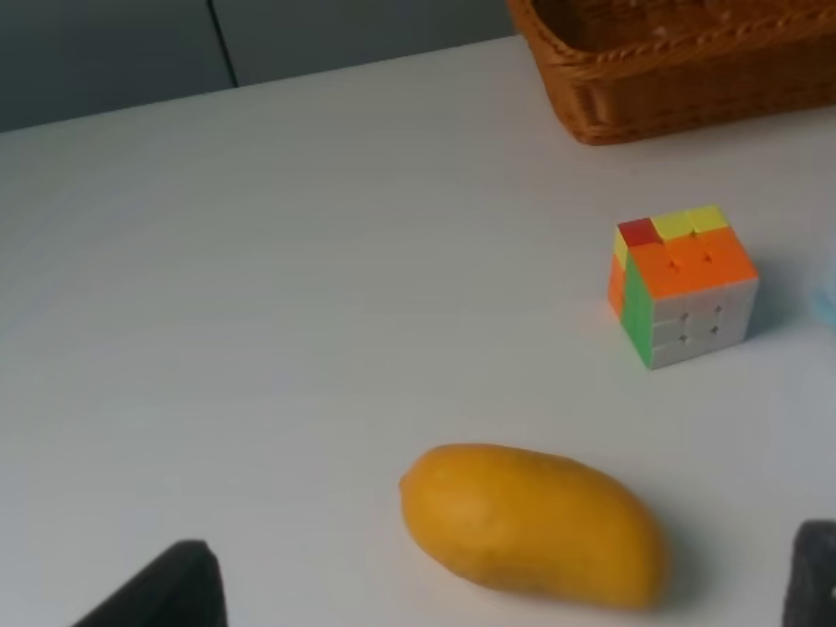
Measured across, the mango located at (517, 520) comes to 6.1 cm.
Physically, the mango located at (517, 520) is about 11.6 cm in length.
